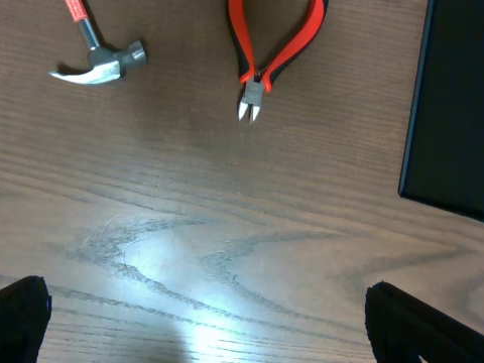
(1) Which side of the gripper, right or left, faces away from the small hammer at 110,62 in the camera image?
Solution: right
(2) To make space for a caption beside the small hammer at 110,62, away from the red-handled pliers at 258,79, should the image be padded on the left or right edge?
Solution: left
